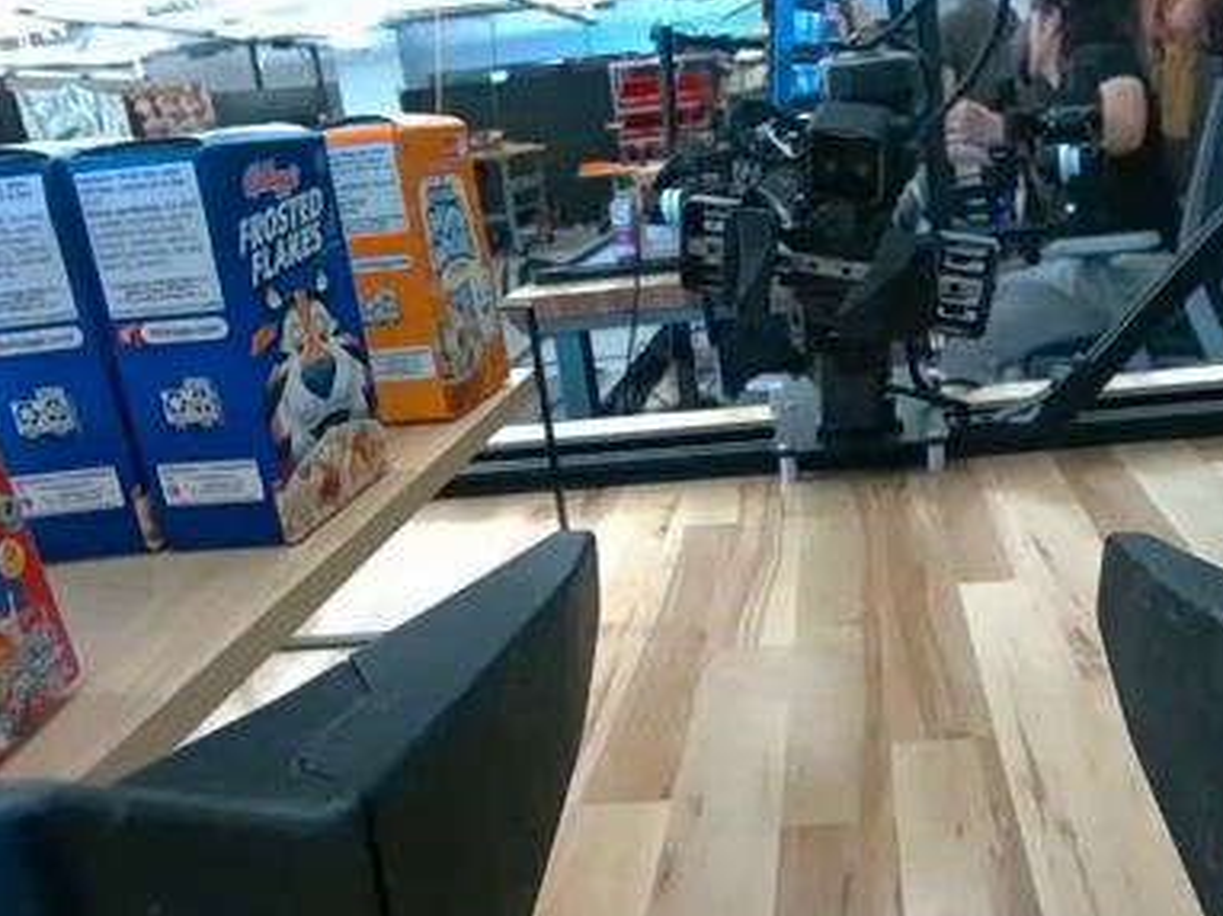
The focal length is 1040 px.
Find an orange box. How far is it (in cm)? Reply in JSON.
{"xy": [411, 203], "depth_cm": 38.7}
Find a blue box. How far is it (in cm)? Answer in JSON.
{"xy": [209, 216], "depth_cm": 28.8}
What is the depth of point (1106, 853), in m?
0.360
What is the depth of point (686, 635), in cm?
54.8
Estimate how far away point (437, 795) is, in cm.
6.7
